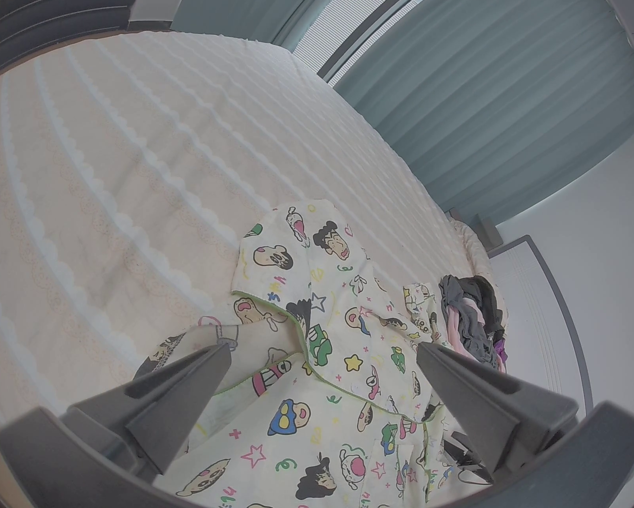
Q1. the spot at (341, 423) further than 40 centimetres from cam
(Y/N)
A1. N

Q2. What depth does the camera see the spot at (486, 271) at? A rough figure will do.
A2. 88 centimetres

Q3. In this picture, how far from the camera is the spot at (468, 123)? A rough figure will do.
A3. 99 centimetres

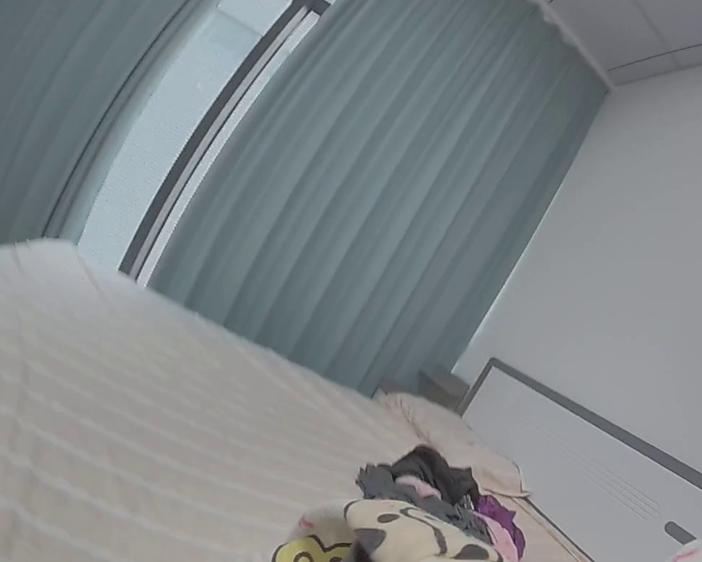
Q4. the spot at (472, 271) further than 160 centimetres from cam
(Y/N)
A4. Y

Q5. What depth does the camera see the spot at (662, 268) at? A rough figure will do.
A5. 122 centimetres

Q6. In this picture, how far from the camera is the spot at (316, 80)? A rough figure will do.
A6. 175 centimetres

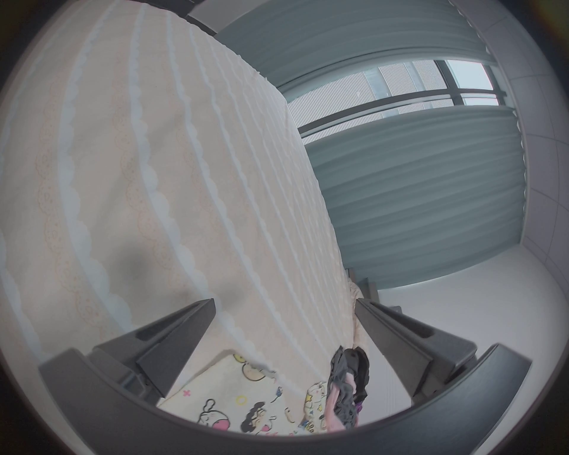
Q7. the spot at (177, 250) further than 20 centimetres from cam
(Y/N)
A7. N

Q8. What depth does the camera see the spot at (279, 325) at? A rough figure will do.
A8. 24 centimetres

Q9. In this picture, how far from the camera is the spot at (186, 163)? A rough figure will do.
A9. 16 centimetres

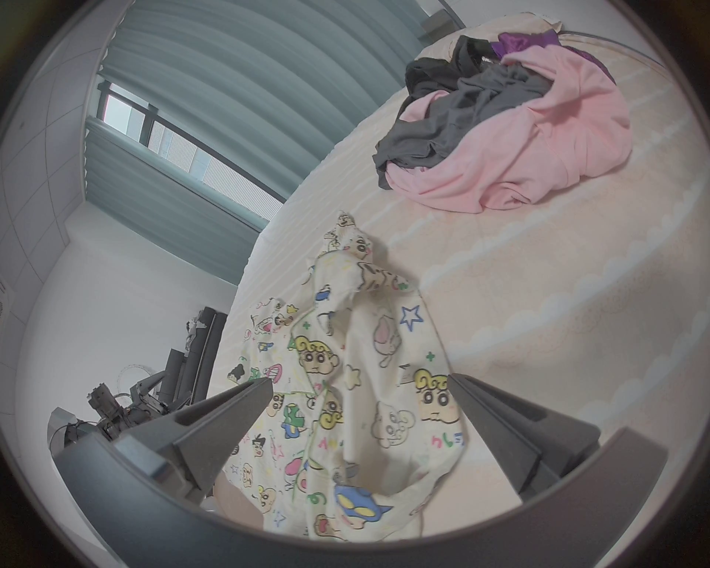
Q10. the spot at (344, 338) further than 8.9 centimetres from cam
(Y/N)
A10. Y

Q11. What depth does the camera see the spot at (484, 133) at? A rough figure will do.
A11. 13 centimetres

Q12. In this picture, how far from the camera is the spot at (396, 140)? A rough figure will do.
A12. 25 centimetres

